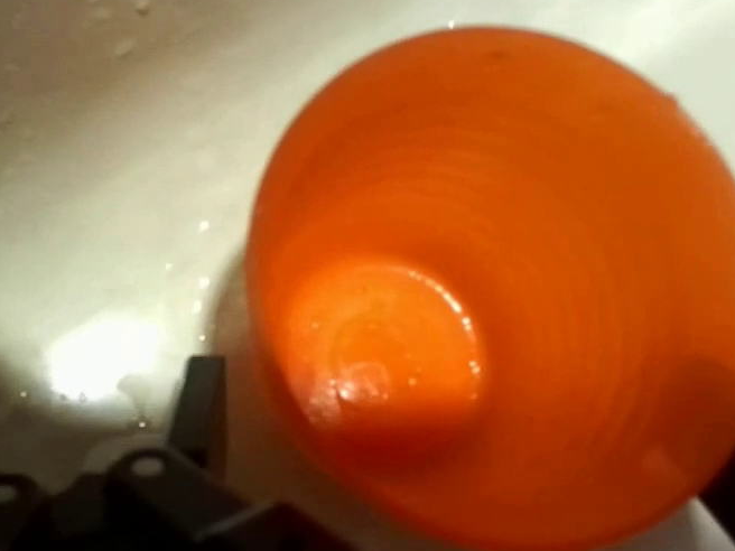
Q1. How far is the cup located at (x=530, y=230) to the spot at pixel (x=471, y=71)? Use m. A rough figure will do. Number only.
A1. 0.04

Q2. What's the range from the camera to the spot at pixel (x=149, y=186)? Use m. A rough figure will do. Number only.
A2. 0.19

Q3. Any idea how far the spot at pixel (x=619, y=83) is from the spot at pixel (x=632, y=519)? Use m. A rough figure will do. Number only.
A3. 0.06

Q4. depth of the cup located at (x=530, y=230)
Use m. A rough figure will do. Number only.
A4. 0.17

